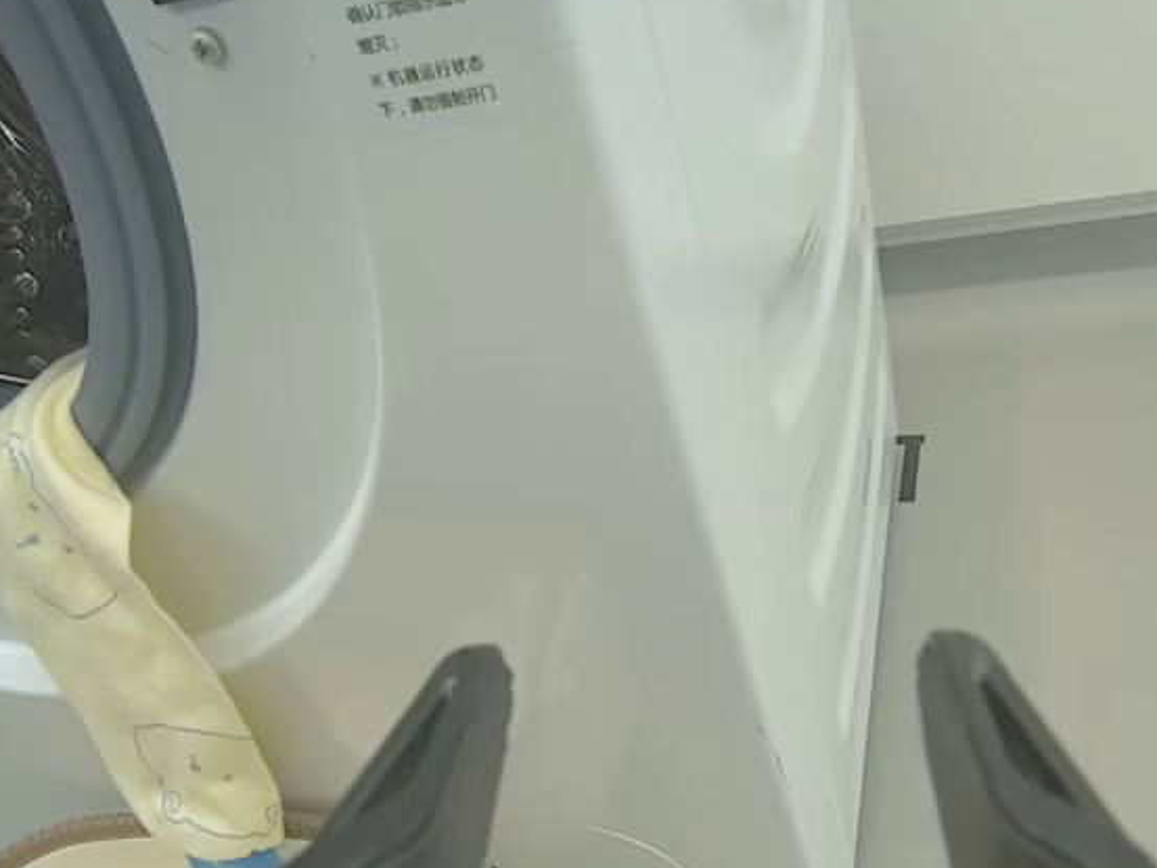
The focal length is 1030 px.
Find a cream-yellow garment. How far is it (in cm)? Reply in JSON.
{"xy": [36, 500], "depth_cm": 36.1}
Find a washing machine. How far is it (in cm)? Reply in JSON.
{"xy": [306, 97], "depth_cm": 25.1}
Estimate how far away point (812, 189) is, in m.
0.447
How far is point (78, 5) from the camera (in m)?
0.250
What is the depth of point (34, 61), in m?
0.258
